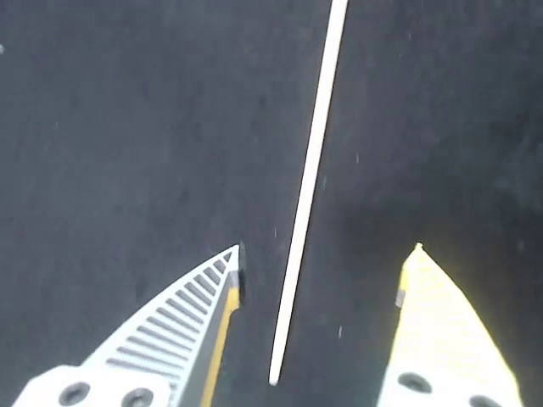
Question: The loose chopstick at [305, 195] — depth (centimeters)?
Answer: 18.7 centimeters

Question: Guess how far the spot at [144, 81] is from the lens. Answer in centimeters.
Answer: 19.1 centimeters

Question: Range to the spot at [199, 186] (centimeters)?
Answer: 19.2 centimeters

